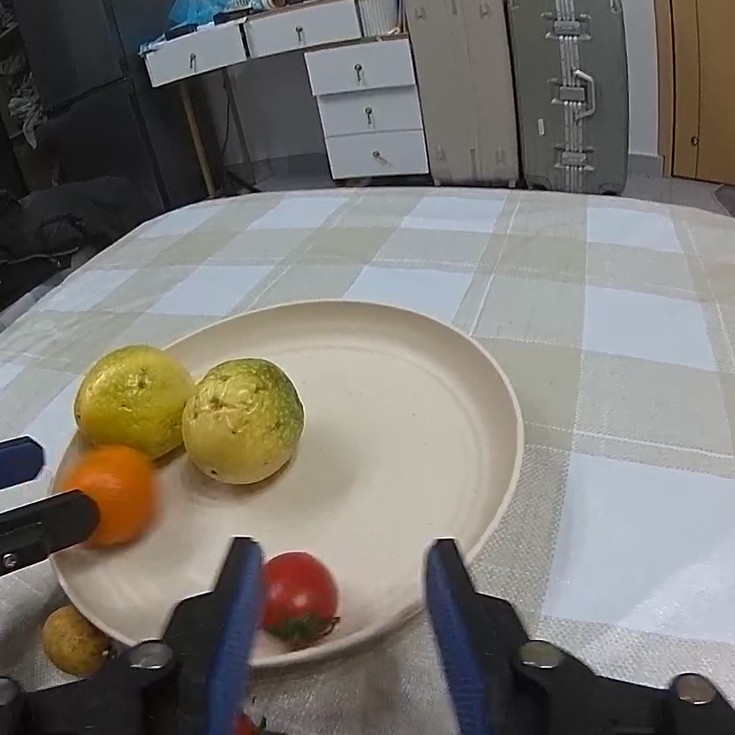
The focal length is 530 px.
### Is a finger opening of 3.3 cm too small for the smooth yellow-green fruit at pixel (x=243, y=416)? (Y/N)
Y

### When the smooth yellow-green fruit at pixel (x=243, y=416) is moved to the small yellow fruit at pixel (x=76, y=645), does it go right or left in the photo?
left

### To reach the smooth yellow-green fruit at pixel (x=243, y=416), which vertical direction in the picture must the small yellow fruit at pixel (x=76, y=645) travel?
up

